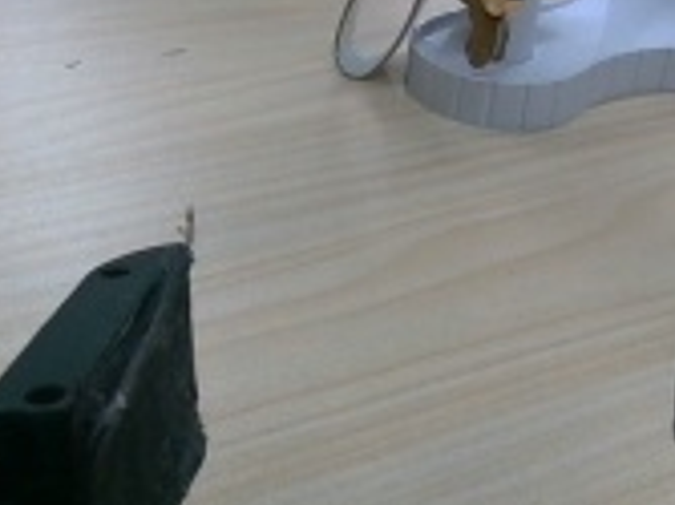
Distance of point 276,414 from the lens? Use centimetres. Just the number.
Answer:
16.8
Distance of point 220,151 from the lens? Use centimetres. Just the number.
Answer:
24.4
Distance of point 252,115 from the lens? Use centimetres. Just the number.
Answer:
26.2
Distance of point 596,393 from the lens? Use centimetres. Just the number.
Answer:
17.5
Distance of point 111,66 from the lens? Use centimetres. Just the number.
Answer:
28.5
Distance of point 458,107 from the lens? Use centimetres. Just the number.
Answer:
26.2
